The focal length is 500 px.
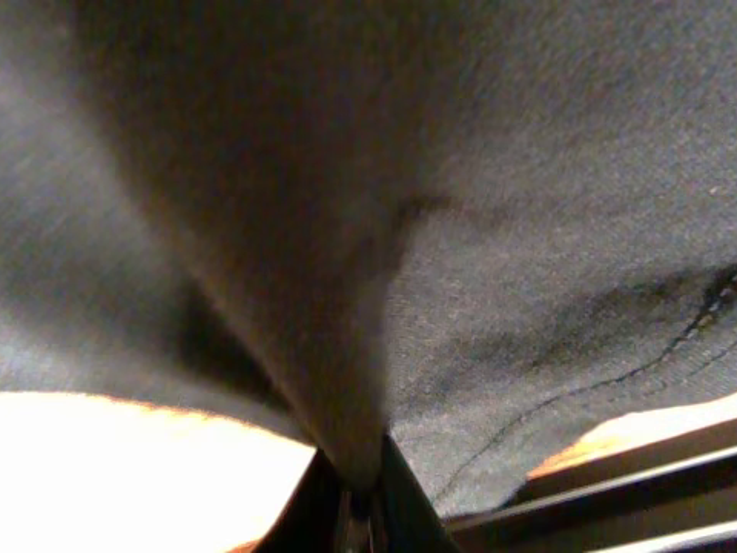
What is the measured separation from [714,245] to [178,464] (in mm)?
104

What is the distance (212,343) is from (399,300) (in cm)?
2.9

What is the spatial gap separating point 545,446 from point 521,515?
0.03 meters

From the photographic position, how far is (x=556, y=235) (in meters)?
0.06

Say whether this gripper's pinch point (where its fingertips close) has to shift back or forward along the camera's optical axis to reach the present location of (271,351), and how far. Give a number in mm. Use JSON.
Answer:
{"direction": "back", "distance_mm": 19}

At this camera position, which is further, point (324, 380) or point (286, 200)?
point (324, 380)

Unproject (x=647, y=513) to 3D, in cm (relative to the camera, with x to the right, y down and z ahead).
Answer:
(6.0, 5.1, 10.6)

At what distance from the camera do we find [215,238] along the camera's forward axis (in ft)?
0.20

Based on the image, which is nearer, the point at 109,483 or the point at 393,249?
the point at 393,249

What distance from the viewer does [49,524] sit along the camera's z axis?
126 mm

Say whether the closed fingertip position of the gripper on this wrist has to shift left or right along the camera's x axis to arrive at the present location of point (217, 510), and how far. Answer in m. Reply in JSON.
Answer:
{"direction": "left", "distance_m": 0.036}

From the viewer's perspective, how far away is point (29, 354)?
0.07 m

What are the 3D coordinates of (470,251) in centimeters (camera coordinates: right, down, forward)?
(1.3, -0.3, 6.5)

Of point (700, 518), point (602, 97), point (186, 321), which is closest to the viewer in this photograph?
point (602, 97)

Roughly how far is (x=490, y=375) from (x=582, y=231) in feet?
0.10

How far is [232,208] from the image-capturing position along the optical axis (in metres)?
0.06

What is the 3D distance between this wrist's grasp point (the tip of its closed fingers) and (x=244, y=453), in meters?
0.03

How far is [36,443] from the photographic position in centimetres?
9.5

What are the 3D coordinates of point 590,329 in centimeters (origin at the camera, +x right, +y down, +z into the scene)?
(3.3, 0.8, 7.5)

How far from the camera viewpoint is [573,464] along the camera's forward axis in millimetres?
118

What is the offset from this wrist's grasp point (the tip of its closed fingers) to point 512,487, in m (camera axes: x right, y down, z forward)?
(0.036, 0.016, 0.022)

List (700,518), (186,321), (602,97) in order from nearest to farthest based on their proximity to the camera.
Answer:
(602,97)
(186,321)
(700,518)

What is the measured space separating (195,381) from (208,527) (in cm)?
7.3

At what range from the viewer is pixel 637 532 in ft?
0.35

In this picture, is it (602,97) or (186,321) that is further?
(186,321)

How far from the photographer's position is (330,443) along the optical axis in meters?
0.08
